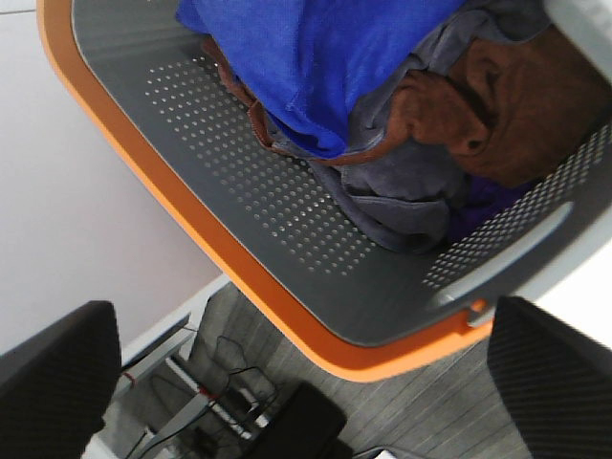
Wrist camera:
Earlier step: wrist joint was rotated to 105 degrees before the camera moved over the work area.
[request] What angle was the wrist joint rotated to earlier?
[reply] The wrist joint was rotated to 105 degrees.
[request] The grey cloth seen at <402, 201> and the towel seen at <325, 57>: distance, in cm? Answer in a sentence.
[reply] The estimated distance from the towel seen at <325, 57> to the grey cloth seen at <402, 201> is 12.6 cm.
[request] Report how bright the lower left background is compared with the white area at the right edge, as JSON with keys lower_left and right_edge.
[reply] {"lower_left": "dark", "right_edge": "bright"}
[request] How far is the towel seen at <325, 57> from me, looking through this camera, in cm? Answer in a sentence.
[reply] The towel seen at <325, 57> has a depth from the camera of 35.7 cm.
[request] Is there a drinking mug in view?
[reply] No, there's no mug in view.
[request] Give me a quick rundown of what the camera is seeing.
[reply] A grey perforated basket with an orange rim holds a loose pile of blue, brown, grey and purple fabric. Dark gripper parts show at the lower left and right edges. Below the basket there's a grey floor with some cables and dark equipment.
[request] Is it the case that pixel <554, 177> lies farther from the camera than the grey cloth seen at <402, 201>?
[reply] Nope.
